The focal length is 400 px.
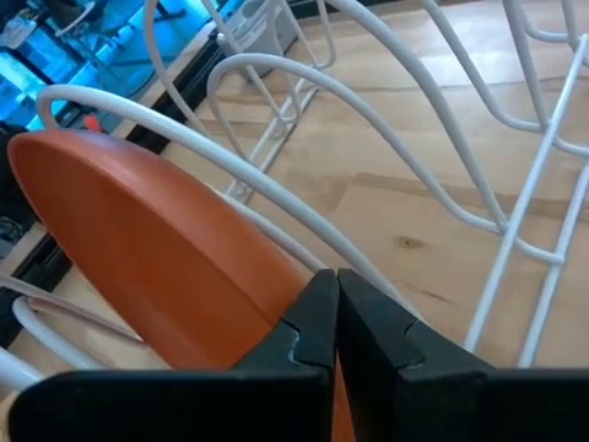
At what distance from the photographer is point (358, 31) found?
1.421ft

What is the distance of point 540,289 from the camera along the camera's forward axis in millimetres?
197

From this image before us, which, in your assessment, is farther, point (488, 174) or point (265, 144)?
point (265, 144)

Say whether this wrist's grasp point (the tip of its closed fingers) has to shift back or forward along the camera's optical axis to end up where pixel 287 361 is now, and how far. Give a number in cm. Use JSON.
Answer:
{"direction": "back", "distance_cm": 4.9}

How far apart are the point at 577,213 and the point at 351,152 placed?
0.554 ft

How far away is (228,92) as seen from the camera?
515 millimetres

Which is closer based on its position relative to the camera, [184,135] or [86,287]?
[184,135]

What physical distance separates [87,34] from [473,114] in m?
3.92

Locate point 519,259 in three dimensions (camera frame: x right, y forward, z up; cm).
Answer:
(12.2, 21.1, -2.1)

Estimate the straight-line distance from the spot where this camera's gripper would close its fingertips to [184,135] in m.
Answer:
0.06

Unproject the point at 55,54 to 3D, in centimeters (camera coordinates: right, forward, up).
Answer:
(-195.0, 329.7, 136.0)

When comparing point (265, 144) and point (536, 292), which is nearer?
point (536, 292)

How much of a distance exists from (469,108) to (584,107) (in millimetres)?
73

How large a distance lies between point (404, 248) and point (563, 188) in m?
0.10

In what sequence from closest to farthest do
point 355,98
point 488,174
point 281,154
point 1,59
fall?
point 355,98 < point 488,174 < point 281,154 < point 1,59

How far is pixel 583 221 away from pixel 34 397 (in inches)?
9.59

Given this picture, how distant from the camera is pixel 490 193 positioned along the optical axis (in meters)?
0.19

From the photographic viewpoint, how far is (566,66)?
0.861 feet

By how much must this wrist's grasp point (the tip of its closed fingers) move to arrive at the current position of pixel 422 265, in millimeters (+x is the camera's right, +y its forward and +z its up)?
(63, 130, -10)

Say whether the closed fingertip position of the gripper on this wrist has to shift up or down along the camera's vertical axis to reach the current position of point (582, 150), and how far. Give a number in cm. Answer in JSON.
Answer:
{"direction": "up", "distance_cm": 5.8}

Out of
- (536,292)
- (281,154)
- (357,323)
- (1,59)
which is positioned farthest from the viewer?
(1,59)

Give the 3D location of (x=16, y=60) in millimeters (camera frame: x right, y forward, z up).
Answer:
(-2128, 3099, 1228)

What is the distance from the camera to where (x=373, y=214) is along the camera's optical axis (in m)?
0.28

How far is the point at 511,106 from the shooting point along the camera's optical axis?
0.27 meters

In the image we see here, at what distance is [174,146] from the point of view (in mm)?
512

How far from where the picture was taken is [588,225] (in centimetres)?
20.1

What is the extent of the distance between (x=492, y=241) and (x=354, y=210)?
3.94 inches
